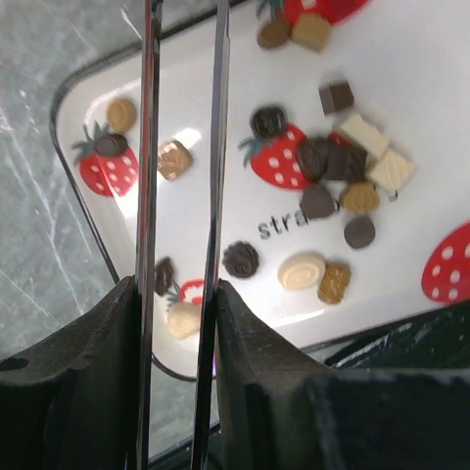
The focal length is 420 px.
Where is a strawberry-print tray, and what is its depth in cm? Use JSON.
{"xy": [458, 80], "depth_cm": 29.2}
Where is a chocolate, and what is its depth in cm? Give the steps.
Pixel: (239, 255)
Edge pixels: (240, 242), (240, 278)
Apparent size = 278 - 242 = 36 px
True size ≈ 2.9 cm
Distance = focal length · true size / apparent size = 420 · 2.9 / 36 = 33.8 cm
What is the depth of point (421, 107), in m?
0.299
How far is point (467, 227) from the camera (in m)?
0.315
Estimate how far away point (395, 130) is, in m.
0.305
